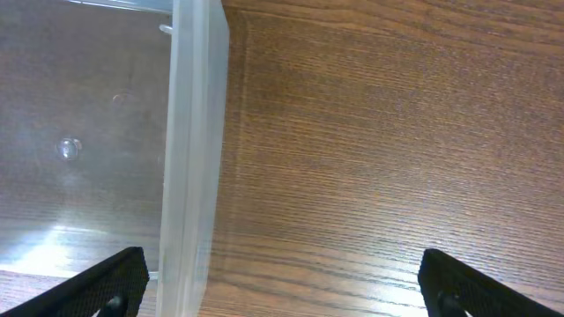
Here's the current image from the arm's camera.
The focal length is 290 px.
Input: Say the depth of point (543, 205). Use centimeters.
Output: It's about 17.0 cm away.
Input: Say the depth of point (104, 282). Use centimeters.
Output: It's about 7.4 cm away.
Input: Say the depth of point (18, 150). Use centimeters.
Output: It's about 16.6 cm away.
Input: Say the depth of point (118, 147). Use centimeters.
Output: It's about 16.6 cm away.
Input: Say the depth of point (319, 280). Use centimeters.
Output: It's about 17.6 cm away.
Input: Say the depth of point (325, 141). Use centimeters.
Output: It's about 16.6 cm away.
